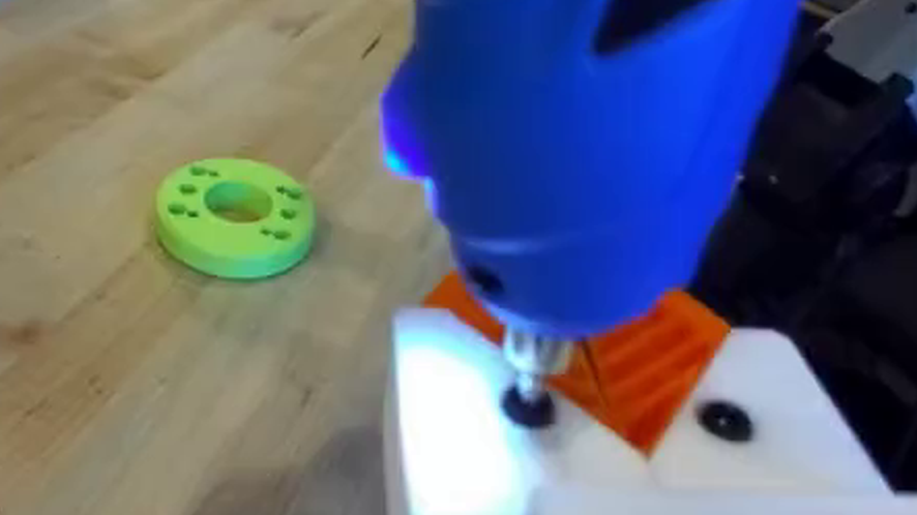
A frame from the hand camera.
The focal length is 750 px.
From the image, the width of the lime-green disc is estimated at 8.5 centimetres.
